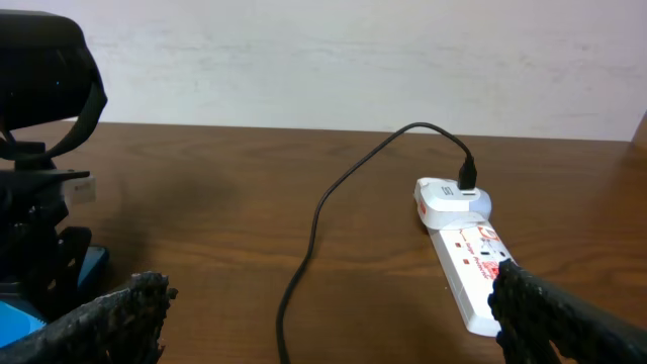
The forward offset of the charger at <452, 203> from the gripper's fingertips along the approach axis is 231mm.
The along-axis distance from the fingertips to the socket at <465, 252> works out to 181mm.
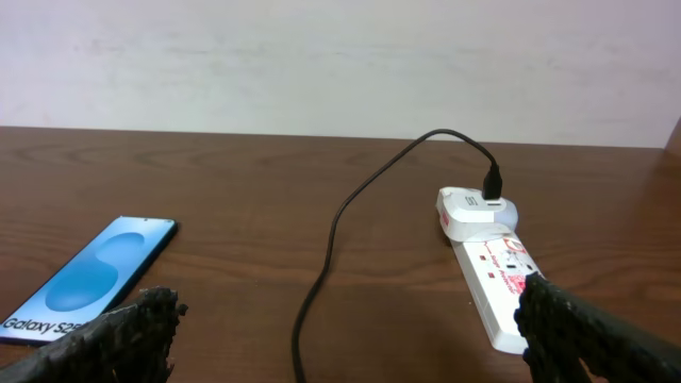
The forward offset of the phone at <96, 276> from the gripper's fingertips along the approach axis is 176mm.
